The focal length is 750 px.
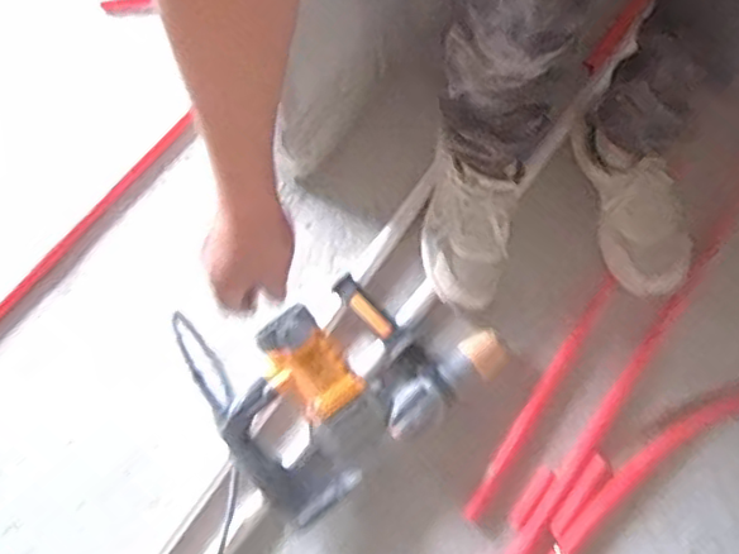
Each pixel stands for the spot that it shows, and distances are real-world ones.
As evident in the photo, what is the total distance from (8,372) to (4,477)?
14.3 centimetres

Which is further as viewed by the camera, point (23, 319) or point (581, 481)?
point (23, 319)

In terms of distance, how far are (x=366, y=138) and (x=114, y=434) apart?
1.848ft

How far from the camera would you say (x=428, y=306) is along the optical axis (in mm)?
1041

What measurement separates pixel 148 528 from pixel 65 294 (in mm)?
350

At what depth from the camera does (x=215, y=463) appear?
3.260 feet

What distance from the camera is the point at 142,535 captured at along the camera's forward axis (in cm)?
97.1

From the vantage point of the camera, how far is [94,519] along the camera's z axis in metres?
0.989

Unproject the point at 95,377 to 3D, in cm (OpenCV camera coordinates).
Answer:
(-38.5, 14.1, 105.6)

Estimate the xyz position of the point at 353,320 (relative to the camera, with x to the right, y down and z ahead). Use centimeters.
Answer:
(-2.2, 6.0, 104.0)

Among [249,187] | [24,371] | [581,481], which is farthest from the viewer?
[24,371]

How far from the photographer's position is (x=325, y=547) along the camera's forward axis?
952mm

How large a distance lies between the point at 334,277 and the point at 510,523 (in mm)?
408

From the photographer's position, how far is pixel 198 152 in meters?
1.174

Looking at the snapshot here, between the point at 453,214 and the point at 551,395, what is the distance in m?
0.274

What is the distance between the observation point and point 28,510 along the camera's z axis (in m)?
1.006

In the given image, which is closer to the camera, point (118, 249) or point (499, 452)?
point (499, 452)

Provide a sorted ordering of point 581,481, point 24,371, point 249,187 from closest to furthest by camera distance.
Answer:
point 249,187 → point 581,481 → point 24,371

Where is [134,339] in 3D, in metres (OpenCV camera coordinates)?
(-0.339, 0.091, 1.088)

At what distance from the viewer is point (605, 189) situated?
3.256 ft

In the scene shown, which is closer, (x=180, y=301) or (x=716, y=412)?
(x=716, y=412)

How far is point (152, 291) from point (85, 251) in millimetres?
111

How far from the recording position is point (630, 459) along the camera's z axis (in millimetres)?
968
